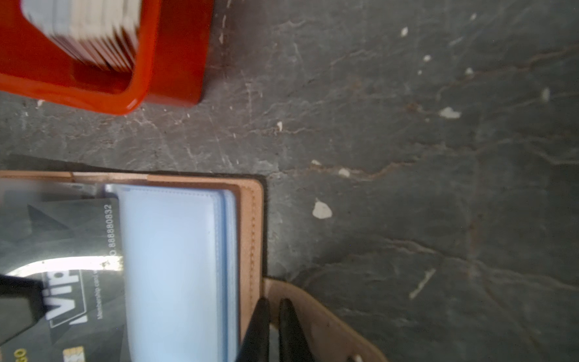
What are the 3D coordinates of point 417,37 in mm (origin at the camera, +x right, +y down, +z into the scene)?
(45, -48, 82)

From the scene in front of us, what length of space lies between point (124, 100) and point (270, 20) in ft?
0.21

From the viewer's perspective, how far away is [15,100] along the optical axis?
0.12 meters

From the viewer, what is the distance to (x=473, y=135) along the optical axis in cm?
8.1

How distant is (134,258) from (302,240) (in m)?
0.08

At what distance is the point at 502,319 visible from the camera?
84mm

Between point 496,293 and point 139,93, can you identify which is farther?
point 496,293

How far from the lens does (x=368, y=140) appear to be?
0.09 m

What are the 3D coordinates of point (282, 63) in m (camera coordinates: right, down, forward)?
(-0.003, -0.045, 0.090)

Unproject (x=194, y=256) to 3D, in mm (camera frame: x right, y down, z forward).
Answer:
(-41, 30, 91)

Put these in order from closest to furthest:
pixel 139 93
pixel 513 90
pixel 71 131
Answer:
pixel 139 93, pixel 513 90, pixel 71 131

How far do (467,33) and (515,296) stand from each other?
87 mm

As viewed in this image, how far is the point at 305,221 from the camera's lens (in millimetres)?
93

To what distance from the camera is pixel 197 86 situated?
9.1 centimetres

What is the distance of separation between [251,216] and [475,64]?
0.10 meters

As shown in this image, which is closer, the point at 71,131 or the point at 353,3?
the point at 353,3

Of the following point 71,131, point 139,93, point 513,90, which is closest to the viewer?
point 139,93

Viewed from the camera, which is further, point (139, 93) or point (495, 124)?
point (495, 124)

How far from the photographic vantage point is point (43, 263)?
97 mm

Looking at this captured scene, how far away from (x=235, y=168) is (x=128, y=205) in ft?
0.17

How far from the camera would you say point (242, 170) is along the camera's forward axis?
0.317 ft

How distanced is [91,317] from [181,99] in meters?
0.11

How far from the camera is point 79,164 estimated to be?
113 mm
